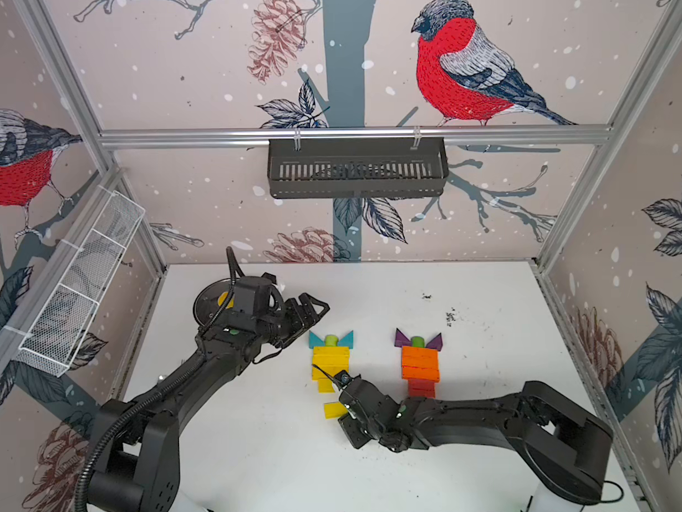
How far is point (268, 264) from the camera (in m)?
1.269
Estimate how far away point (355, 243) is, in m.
1.226
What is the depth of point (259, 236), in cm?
120.3
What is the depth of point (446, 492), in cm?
81.6
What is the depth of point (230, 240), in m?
1.217
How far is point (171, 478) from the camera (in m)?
0.472
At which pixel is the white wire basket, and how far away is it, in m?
(68, 311), 0.843 m
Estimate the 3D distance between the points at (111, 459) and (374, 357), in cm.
66.3
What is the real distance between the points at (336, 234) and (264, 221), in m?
0.215
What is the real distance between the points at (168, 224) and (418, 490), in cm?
95.2
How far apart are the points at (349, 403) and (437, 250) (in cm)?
69.5
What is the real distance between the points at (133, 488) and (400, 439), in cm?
39.1
